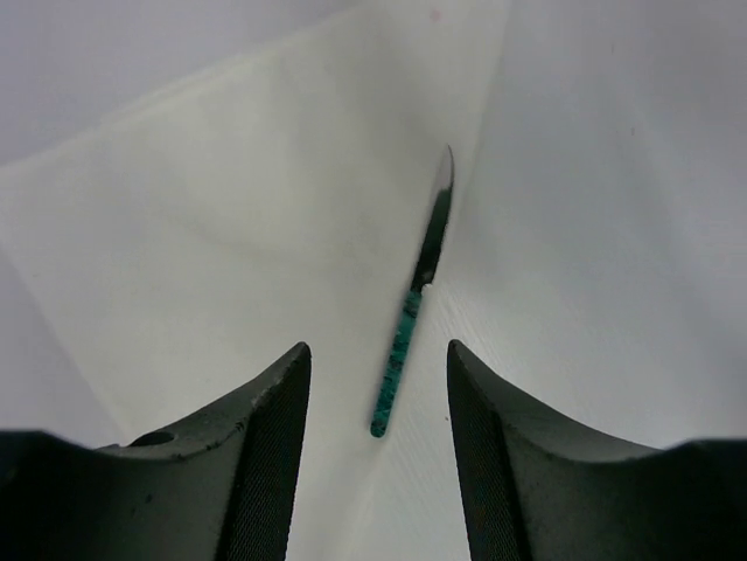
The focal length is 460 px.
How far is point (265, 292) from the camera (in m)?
0.342
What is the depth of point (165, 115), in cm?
32.9
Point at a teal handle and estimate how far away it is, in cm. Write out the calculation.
Location: (398, 353)
Endpoints: (376, 436), (415, 291)
Size in pixels = √((415 − 376)² + (436 − 291)²) = 150 px
Actual size ≈ 11.6 cm
Distance from the camera = focal length × actual size ÷ size in pixels = 460 × 11.6 ÷ 150 = 35.6 cm
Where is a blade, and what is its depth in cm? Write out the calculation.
Location: (426, 265)
Endpoints: (420, 290), (452, 154)
Size in pixels = √((452 − 420)² + (290 − 154)²) = 140 px
Actual size ≈ 10.9 cm
Distance from the camera = focal length × actual size ÷ size in pixels = 460 × 10.9 ÷ 140 = 35.8 cm
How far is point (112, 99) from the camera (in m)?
0.324
